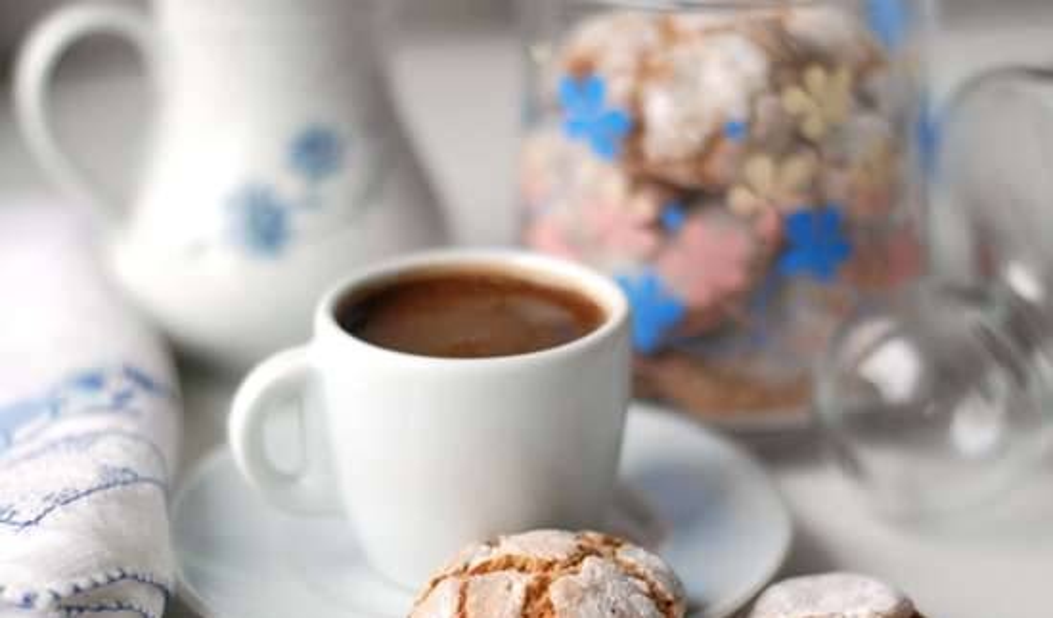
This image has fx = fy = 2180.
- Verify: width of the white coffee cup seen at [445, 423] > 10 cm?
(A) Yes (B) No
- B
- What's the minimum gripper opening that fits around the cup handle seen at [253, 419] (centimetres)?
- 1.9 cm.
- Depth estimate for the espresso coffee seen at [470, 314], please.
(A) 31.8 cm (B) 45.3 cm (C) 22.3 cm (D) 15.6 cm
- B
